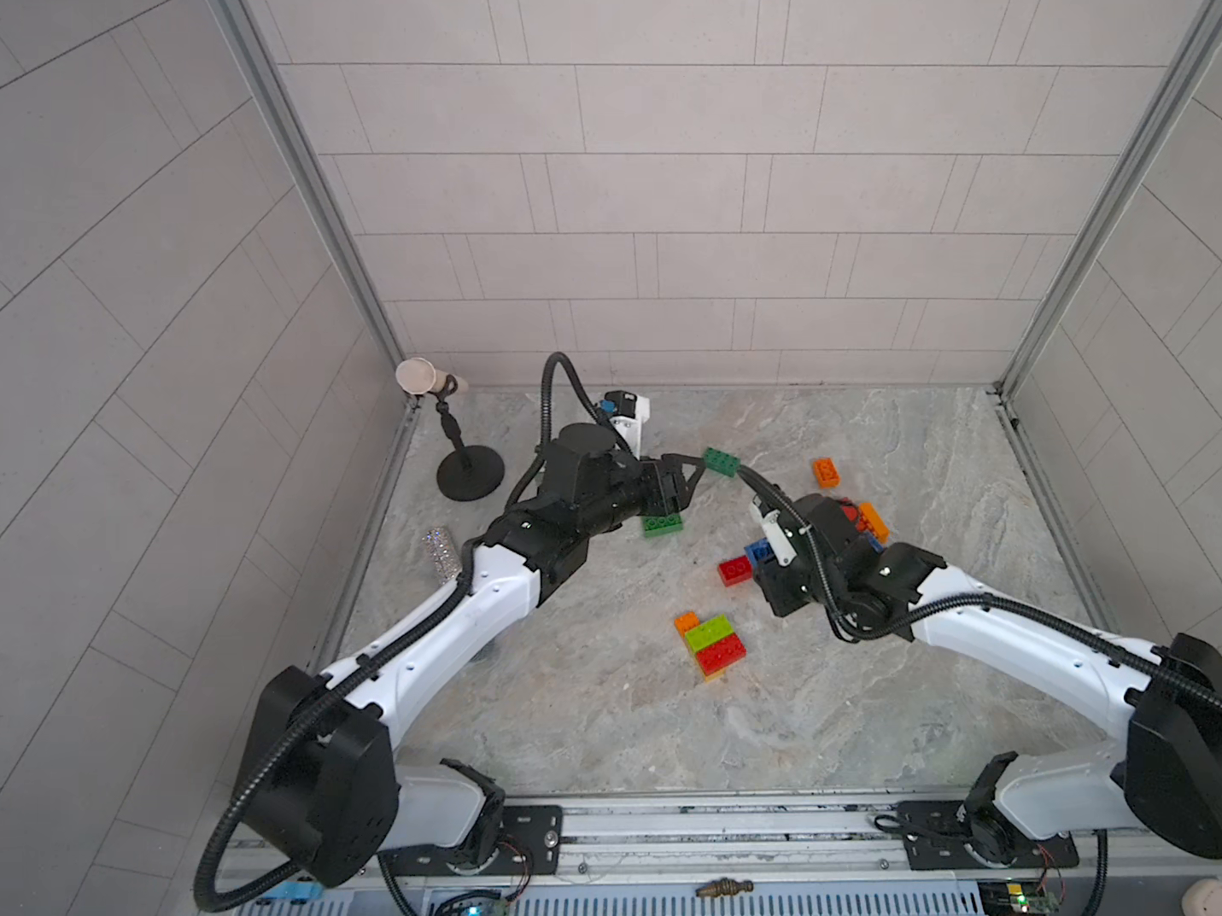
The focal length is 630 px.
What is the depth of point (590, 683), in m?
0.859
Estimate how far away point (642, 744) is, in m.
0.809
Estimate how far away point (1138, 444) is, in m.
0.918
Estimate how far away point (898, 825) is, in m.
0.741
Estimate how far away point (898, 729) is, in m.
0.822
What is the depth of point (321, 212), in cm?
93.0
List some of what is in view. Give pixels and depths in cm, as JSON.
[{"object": "beige round knob", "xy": [1208, 905], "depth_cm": 67.4}, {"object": "small orange lego brick", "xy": [827, 477], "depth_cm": 106.4}, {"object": "black microphone stand", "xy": [470, 473], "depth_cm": 106.6}, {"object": "brass fitting", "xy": [723, 886], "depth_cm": 69.4}]
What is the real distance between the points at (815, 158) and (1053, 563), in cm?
71.2
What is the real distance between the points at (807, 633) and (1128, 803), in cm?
44.9
